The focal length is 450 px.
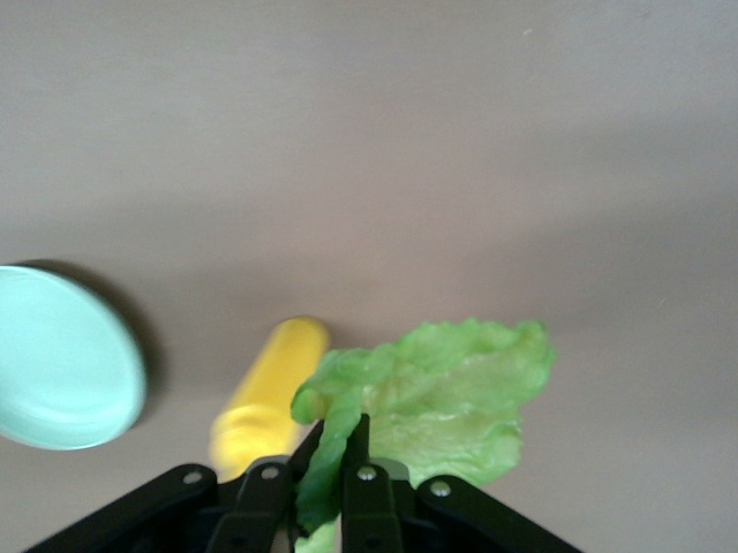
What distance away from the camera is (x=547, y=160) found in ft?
1.122

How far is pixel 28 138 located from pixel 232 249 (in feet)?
0.608

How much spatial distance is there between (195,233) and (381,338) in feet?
0.615

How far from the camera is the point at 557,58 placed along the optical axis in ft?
1.038

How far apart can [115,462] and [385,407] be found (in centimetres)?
46.7

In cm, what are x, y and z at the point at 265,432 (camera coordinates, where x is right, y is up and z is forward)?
(-6.5, -9.4, 27.1)

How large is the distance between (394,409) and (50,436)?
0.464m

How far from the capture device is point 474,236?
0.367m

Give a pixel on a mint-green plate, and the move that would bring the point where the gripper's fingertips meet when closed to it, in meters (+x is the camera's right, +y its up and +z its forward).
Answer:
[58, 356], offset (-0.296, -0.017, 0.269)

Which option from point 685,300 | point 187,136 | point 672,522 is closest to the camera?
point 187,136

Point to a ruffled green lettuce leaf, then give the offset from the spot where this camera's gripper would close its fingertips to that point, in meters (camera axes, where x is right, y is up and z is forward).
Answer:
(452,395), offset (0.040, 0.018, -0.005)

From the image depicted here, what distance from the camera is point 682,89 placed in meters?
0.319

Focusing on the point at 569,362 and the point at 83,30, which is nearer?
the point at 83,30

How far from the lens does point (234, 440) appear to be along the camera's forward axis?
0.276 m

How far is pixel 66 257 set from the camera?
400mm

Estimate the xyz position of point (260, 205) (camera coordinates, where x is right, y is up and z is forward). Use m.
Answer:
(-0.093, 0.061, 0.371)

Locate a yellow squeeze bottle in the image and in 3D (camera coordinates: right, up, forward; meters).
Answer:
[272, 399], at (-0.065, -0.079, 0.290)

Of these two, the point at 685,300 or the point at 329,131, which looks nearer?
the point at 329,131

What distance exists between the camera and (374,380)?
160mm

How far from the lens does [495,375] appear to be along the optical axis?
15.8cm
